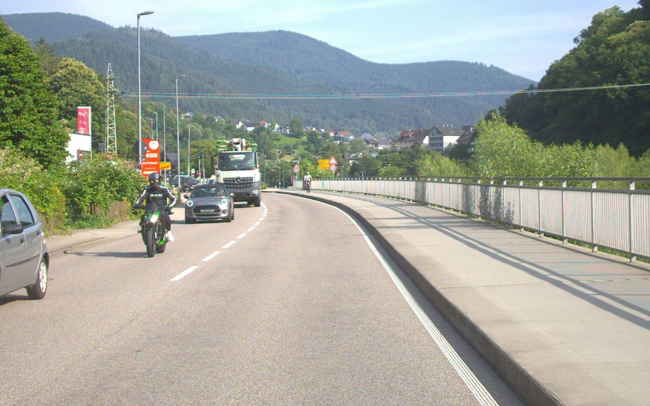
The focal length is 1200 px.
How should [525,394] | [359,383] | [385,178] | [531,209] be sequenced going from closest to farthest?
[525,394] → [359,383] → [531,209] → [385,178]

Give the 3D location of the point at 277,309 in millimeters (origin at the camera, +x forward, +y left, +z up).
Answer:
(13826, 546, -1225)

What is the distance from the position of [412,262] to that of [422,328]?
7.75 m

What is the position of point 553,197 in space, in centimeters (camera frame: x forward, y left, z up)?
(2368, -452, 10)

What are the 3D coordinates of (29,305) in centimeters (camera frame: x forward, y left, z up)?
(1462, 360, -125)

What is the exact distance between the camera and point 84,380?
353 inches

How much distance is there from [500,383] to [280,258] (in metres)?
14.0

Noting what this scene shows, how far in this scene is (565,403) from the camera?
23.6ft

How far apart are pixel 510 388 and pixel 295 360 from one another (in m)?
2.13

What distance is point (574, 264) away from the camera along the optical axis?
16727 millimetres

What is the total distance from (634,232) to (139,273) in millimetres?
7827

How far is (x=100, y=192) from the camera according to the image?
38.7 meters

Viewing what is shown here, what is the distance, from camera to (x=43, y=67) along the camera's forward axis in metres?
43.9

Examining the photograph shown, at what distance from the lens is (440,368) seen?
9.62 m

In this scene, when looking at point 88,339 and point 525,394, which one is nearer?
point 525,394

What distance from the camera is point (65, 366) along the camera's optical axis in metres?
9.72

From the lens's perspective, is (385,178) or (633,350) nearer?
(633,350)

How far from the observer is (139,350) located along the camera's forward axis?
10.7m

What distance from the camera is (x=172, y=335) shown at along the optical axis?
460 inches

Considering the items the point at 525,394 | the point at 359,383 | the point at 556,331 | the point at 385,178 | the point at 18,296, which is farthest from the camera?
the point at 385,178

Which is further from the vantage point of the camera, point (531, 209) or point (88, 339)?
point (531, 209)

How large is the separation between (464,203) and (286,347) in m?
29.4

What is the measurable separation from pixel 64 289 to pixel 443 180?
3074 centimetres
